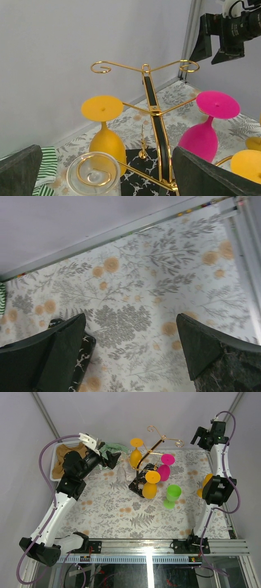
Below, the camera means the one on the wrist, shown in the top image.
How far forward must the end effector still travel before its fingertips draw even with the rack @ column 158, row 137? 12.1 cm
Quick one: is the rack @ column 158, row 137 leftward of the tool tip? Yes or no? no
